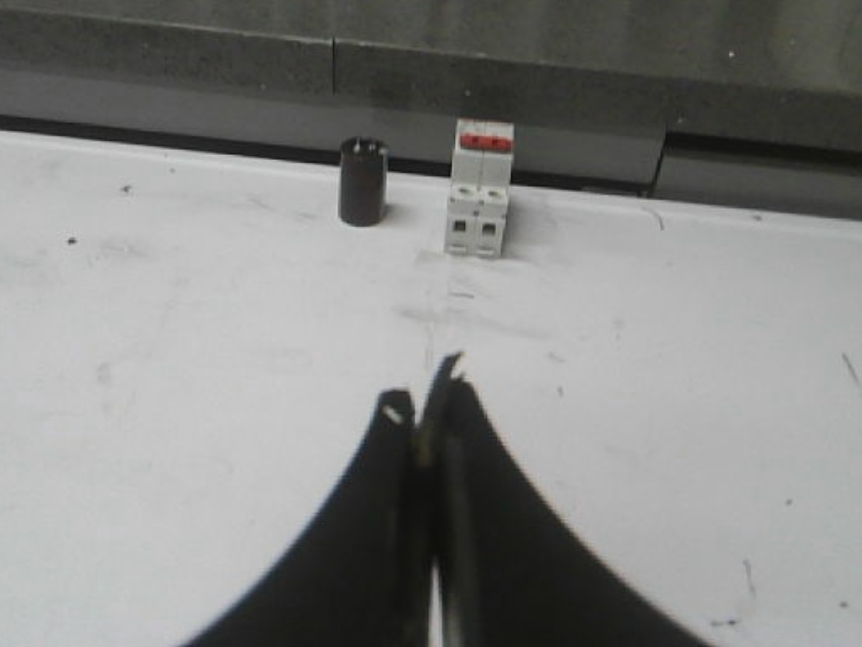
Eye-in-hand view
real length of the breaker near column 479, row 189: 3 inches.
